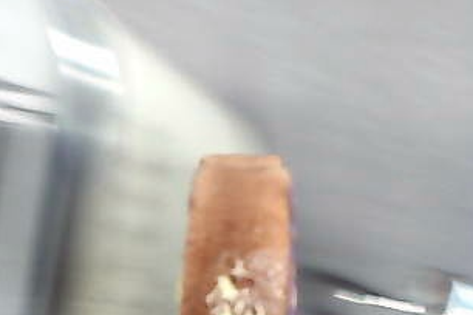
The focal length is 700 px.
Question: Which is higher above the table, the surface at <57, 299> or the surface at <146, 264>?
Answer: surface at <57, 299>

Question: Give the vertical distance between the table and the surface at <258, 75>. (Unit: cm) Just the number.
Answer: 0.0

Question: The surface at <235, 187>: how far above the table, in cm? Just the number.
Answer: 27.9

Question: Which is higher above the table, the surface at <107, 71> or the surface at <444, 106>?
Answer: surface at <107, 71>

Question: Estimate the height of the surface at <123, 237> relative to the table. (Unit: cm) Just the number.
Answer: 14.9

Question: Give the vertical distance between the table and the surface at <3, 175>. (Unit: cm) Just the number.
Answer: 18.0

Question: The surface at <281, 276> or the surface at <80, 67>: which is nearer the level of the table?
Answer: surface at <80, 67>

